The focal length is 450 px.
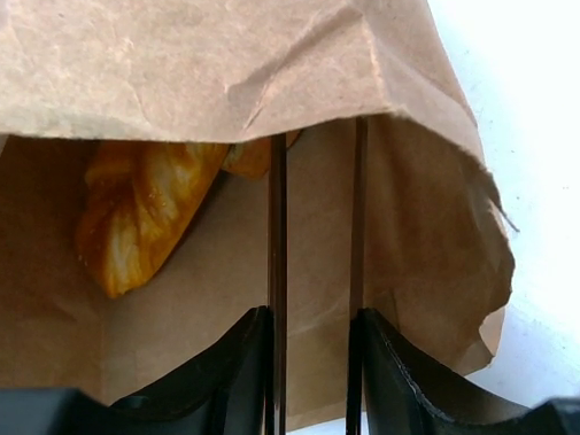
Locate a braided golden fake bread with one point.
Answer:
(142, 210)

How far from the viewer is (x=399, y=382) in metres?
0.09

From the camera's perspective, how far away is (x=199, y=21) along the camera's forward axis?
8.1 cm

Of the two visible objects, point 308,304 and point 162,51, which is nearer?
point 162,51

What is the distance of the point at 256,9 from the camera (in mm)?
82

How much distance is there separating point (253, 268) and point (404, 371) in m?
0.16

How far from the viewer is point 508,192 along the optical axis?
217 mm

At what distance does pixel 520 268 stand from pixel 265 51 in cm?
17.7

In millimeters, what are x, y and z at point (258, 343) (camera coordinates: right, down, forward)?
(-8, 33, 116)

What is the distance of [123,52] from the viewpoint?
0.253 feet

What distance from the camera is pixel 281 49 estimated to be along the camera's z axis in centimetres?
8.0

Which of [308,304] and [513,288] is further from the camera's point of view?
[308,304]

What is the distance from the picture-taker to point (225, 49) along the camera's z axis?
79 mm

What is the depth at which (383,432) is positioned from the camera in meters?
0.10

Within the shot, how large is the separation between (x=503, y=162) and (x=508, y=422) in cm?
20.8

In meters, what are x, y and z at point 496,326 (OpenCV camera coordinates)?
(0.096, 0.051, 0.201)
